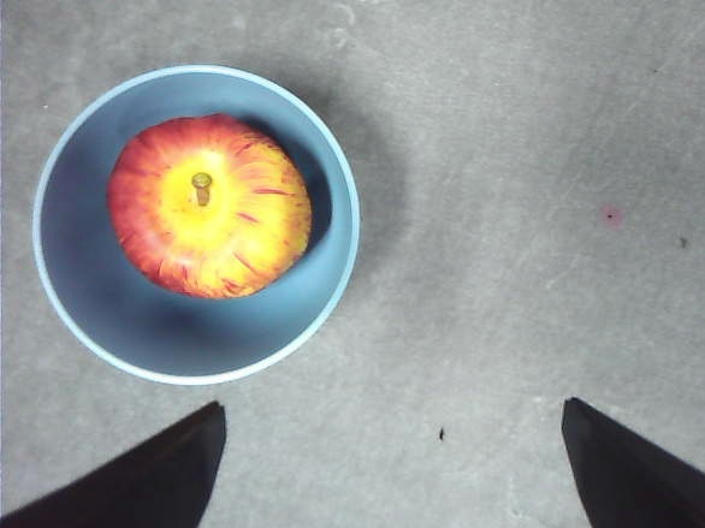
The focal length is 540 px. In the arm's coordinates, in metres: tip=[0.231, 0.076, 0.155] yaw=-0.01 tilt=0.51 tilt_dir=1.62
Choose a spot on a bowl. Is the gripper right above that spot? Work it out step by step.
Bowl: pixel (73, 302)
Where the gripper would land: (403, 389)
Error right in the picture ~ -0.120 m
Error up in the picture ~ 0.034 m
Picture right, in the arm's axes = (cos(yaw), sin(yaw)) = (cos(-0.01), sin(-0.01)) = (1.000, -0.010)
Picture up, in the arm's axes = (-sin(yaw), cos(yaw)) = (0.010, 1.000)
Move = error right * picture right + error up * picture up = -0.120 * (1.000, -0.010) + 0.034 * (0.010, 1.000) = (-0.120, 0.035) m
Goal = tip + move = (0.231, 0.076) + (-0.120, 0.035) = (0.111, 0.111) m
Distance to move = sqrt((-0.120)**2 + 0.035**2) = 0.125 m
Lined up (within 0.02 m)? 0.125 >= 0.02, so no
